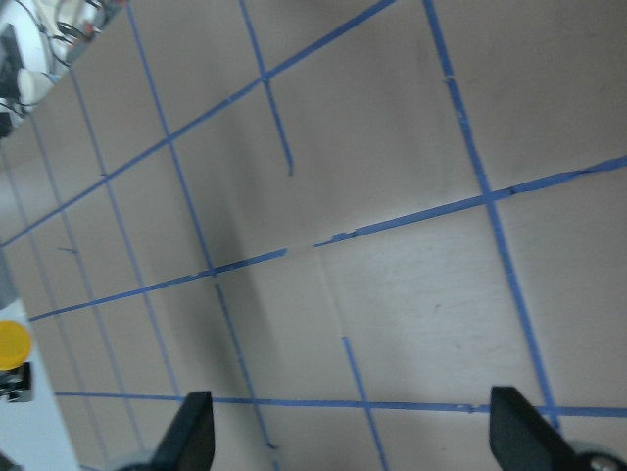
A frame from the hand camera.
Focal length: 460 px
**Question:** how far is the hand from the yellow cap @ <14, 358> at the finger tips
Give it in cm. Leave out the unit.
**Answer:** 36.4

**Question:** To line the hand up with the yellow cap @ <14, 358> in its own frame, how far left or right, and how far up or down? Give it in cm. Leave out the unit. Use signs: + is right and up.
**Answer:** -27.5, -7.5

